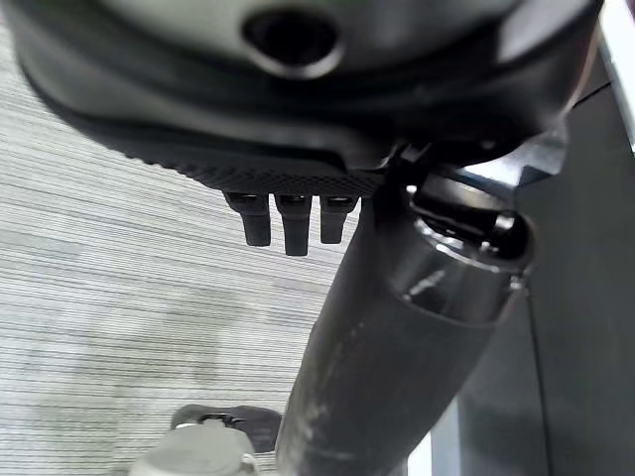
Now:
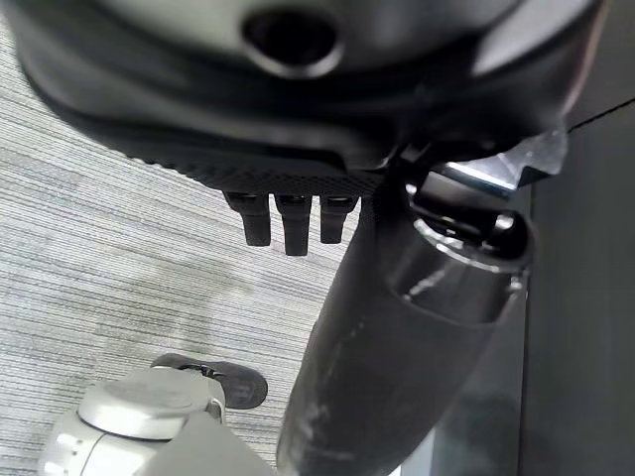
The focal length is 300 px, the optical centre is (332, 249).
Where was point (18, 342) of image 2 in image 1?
[41, 416]
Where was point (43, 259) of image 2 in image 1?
[55, 331]
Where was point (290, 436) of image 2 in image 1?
on the gripper
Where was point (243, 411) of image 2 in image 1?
[267, 453]
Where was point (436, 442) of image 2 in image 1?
[463, 455]
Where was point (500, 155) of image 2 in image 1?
on the gripper
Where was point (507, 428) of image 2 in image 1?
[533, 429]
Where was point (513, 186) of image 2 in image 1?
on the gripper
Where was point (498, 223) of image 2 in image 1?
on the gripper
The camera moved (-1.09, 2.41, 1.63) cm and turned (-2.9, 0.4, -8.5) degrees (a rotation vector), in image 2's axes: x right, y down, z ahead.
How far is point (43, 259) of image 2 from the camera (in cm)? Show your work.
In image 1: (55, 331)
Lens distortion: small
With the camera's turn undone = (55, 331) rotated by (2.9, -0.4, 8.5) degrees = (46, 274)
Shift in y = 274 - 259 = 15 px
Pixels from centre = 274 - 249 = 25 px
Depth = (focal length * move down - pixels from centre * move ahead) / shift = (300 * 2.41 - 25 * 1.63) / 15 = (723 - 40.75) / 15 = 682.25 / 15 = 45.5 cm
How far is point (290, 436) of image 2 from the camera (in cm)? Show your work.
In image 1: it moves with the camera, so can't triangulate
Depth ~ 11.9 cm
